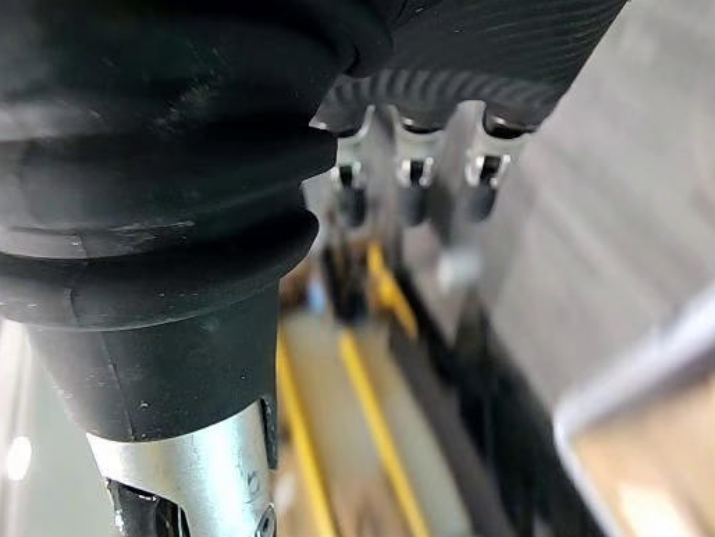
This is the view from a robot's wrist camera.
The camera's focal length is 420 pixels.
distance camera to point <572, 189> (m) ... 1.080
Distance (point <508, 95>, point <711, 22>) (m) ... 0.832
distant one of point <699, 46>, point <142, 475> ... point <699, 46>
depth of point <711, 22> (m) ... 0.657
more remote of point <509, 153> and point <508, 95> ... point <509, 153>
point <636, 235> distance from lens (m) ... 0.937
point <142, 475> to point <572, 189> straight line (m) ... 1.189
